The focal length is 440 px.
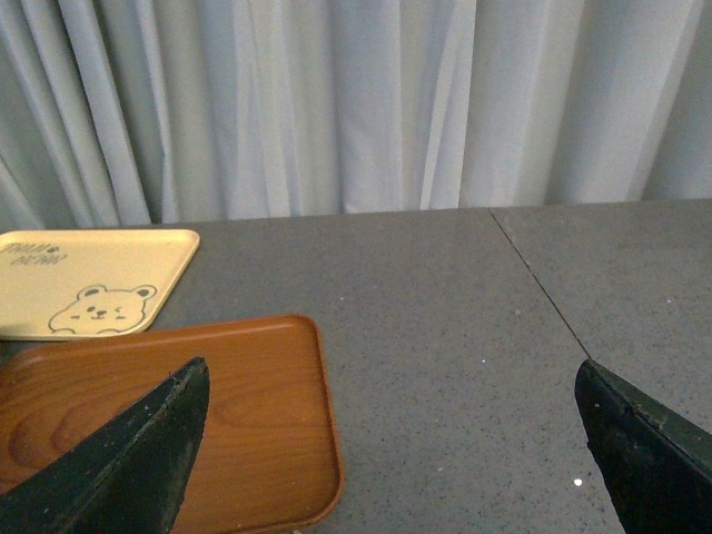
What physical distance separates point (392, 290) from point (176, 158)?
1.232 feet

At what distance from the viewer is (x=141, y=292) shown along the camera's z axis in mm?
536

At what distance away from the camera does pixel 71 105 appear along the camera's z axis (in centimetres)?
57.4

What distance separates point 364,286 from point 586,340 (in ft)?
0.82

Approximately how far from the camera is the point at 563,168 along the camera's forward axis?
71.0 centimetres

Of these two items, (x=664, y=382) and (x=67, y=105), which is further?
(x=67, y=105)

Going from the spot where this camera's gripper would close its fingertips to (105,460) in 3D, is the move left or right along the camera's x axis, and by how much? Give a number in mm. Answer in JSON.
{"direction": "left", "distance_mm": 46}

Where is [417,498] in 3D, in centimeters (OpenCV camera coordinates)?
(4.4, 16.4, 31.8)

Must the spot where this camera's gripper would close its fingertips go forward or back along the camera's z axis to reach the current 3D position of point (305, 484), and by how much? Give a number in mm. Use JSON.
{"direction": "forward", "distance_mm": 225}

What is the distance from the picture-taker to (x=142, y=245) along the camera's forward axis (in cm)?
63.3

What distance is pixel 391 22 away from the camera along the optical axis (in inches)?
20.60

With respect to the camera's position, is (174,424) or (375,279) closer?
(174,424)

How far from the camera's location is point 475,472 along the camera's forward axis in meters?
0.34

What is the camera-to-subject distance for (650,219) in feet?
2.25

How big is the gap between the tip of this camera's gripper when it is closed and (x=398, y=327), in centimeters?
37.7

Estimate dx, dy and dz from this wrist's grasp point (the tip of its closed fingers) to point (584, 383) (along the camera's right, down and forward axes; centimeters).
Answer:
(4.2, 0.2, -0.4)

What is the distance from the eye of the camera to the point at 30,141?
1.998ft

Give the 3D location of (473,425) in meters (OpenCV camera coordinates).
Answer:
(0.098, 0.128, 0.370)

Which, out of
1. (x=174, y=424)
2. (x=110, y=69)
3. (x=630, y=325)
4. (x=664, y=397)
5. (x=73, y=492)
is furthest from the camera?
(x=110, y=69)

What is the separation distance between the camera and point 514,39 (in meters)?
0.56

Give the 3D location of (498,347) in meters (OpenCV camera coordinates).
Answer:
(0.144, 0.076, 0.447)

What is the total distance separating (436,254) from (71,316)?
450 mm

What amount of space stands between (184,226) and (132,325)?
240mm

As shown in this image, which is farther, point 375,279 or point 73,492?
point 375,279

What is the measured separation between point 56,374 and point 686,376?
599 mm

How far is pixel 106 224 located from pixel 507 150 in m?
0.62

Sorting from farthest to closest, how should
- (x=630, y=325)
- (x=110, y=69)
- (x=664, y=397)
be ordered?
(x=110, y=69)
(x=630, y=325)
(x=664, y=397)
